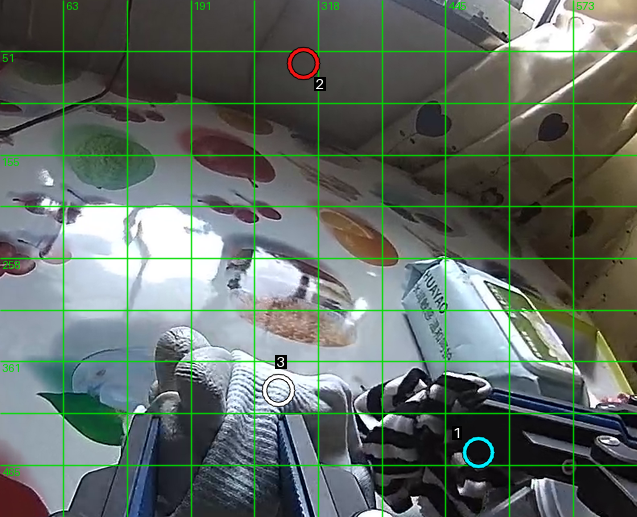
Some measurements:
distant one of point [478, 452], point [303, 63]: Point [303, 63]
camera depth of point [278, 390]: 0.12 meters
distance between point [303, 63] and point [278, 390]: 0.56 meters
